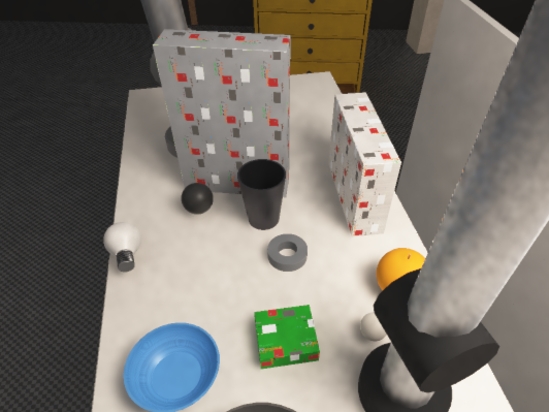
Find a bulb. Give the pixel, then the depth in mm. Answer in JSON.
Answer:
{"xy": [123, 244], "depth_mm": 683}

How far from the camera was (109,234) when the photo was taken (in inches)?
27.05

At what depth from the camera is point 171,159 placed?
909 mm

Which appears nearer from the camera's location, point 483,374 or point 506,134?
point 506,134

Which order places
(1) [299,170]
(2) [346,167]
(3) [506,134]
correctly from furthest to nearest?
(1) [299,170] → (2) [346,167] → (3) [506,134]

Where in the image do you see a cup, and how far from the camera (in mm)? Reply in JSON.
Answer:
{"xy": [262, 199], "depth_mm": 697}

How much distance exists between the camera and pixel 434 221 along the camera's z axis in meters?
1.288

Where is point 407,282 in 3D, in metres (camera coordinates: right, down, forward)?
(0.134, 0.077, 0.431)

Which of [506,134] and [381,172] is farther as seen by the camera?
[381,172]

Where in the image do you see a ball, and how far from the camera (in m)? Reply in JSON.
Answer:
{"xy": [197, 198], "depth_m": 0.753}

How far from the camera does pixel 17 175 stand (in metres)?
1.952

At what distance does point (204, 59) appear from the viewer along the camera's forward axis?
0.646m

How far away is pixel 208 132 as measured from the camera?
0.737m

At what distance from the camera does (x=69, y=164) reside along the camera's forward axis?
199.9 centimetres

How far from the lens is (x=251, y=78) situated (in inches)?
25.92

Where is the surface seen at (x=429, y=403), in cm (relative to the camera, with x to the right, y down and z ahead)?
(18.6, 23.6, 50.6)

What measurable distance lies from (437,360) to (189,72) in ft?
1.711

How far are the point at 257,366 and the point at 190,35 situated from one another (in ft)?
1.611

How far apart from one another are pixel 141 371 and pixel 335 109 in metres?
0.529

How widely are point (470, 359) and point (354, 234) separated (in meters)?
0.361
